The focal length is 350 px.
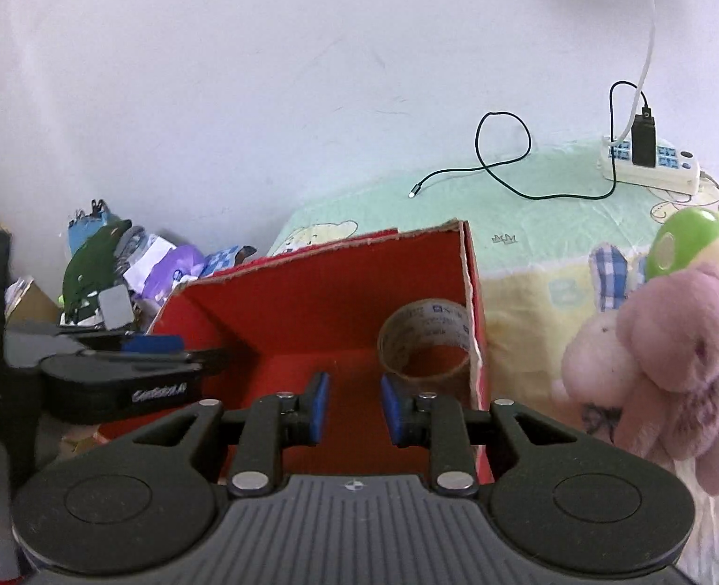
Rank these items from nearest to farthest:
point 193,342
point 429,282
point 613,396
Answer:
point 613,396, point 429,282, point 193,342

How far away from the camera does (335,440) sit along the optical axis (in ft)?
0.94

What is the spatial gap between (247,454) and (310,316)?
268mm

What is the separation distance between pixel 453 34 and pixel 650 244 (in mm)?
405

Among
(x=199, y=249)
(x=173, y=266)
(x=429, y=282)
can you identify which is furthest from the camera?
(x=199, y=249)

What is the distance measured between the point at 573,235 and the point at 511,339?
0.17 m

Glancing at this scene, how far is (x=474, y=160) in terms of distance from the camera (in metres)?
0.56

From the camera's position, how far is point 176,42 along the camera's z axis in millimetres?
465

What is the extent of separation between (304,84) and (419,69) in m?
0.20

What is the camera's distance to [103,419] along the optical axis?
111 mm

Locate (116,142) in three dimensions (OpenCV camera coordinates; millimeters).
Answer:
(-587, -365, 637)

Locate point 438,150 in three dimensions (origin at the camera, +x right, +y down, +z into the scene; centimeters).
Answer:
(13.9, -24.6, 56.2)

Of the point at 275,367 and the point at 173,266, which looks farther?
the point at 173,266

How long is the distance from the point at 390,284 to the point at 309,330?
0.351 ft

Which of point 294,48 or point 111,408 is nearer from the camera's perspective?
point 111,408

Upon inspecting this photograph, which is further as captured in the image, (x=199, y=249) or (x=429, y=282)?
(x=199, y=249)

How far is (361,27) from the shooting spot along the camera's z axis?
430 mm

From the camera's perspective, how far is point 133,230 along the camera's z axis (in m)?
0.67

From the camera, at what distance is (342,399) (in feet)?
1.04

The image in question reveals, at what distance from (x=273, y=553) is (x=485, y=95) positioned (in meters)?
0.60

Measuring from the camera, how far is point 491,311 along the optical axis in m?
0.33

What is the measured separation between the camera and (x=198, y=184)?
698 mm

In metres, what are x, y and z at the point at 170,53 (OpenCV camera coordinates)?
(-0.362, -0.462, 0.480)
